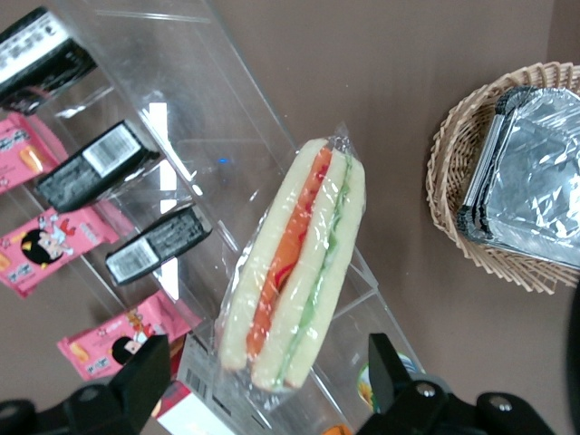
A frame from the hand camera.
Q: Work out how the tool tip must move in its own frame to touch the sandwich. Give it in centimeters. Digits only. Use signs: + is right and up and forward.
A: 1.0, 2.6, 2.9
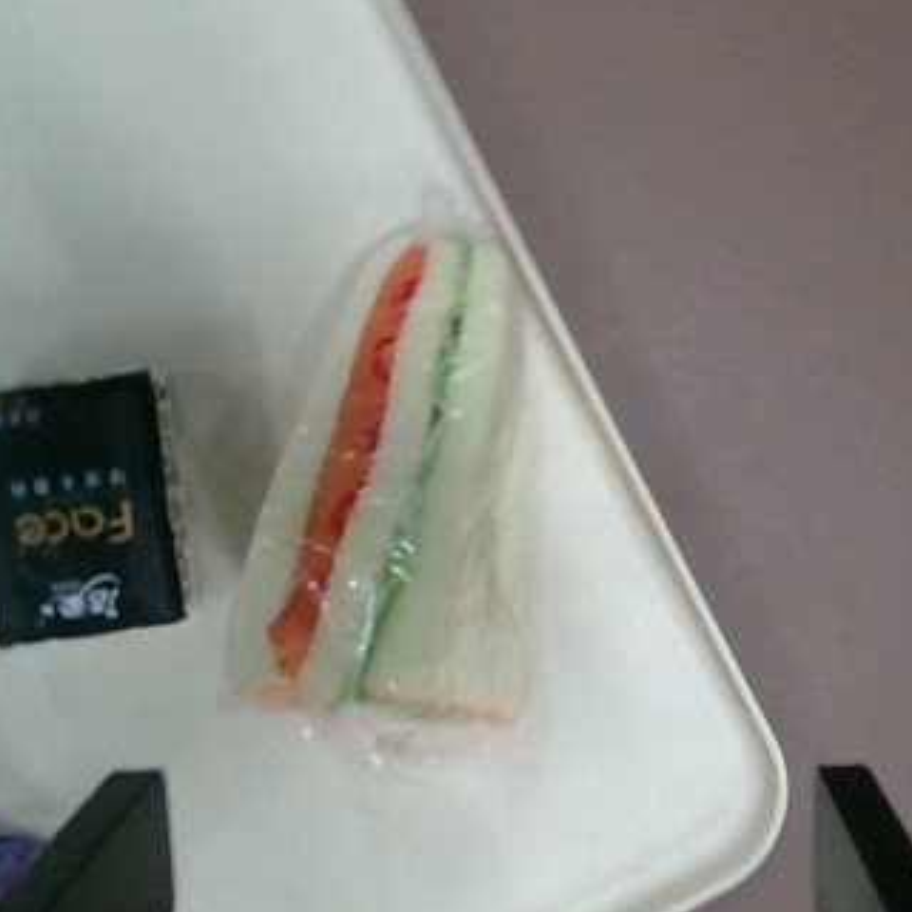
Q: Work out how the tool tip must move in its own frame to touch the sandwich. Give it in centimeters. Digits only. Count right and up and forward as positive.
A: -4.3, 0.3, 17.1
